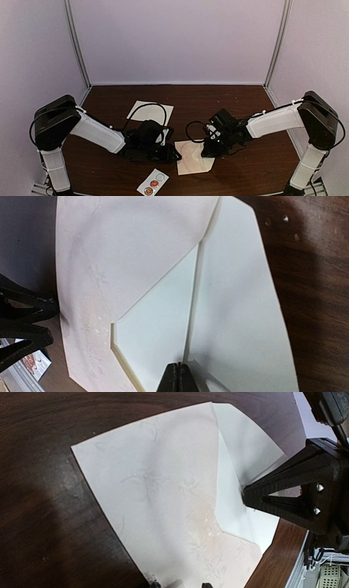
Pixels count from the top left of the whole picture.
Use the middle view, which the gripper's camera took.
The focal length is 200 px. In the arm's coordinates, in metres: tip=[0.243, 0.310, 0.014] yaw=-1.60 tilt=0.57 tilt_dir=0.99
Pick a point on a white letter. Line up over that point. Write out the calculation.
White letter: pixel (160, 309)
Spot straight below the gripper: (179, 371)
Error right in the image ~ -0.008 m
Error up in the image ~ 0.035 m
Image right, in the arm's axes = (cos(yaw), sin(yaw)) = (cos(-1.60), sin(-1.60)) = (-0.029, -1.000)
Image up, in the arm's axes = (-sin(yaw), cos(yaw)) = (1.000, -0.029)
Move = error right * image right + error up * image up = -0.008 * (-0.029, -1.000) + 0.035 * (1.000, -0.029) = (0.035, 0.007) m
New position = tip + move = (0.243, 0.310) + (0.035, 0.007) = (0.278, 0.317) m
Length of the move = sqrt(0.035**2 + 0.007**2) = 0.036 m
Lined up before the move (within 0.02 m)? 0.036 >= 0.02, so no
